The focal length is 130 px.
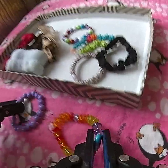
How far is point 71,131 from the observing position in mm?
147

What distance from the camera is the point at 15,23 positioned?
22.56 inches

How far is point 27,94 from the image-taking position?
0.658ft

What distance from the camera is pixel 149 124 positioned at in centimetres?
12.6

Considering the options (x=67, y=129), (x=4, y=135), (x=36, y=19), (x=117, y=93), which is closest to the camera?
(x=117, y=93)

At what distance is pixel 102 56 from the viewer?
0.594 ft

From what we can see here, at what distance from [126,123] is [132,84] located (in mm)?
54

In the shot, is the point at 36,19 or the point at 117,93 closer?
the point at 117,93

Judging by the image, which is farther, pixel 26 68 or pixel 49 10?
pixel 49 10

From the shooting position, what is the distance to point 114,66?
0.564 feet

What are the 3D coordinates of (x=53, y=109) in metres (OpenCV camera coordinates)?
(-0.044, 0.035, 0.172)

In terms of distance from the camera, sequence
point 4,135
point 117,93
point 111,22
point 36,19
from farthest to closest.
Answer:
1. point 36,19
2. point 111,22
3. point 4,135
4. point 117,93

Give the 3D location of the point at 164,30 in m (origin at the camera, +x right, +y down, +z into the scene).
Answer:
(0.168, -0.123, 0.215)

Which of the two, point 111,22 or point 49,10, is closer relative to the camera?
point 111,22

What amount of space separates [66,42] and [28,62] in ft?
0.291

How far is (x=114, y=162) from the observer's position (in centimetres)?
6.8

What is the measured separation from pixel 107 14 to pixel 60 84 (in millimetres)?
221

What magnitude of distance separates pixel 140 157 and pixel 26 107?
0.590 feet

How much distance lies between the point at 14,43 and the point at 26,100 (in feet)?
0.647

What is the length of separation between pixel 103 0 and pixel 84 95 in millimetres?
335

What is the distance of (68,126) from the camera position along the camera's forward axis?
0.152 metres

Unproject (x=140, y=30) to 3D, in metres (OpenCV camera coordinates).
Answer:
(0.110, -0.114, 0.225)

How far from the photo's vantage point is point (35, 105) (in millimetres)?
187
